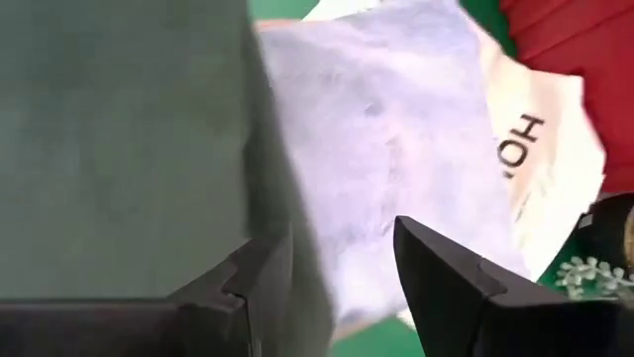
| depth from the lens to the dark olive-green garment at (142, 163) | 22.8 centimetres |
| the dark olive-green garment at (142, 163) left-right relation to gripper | Left |
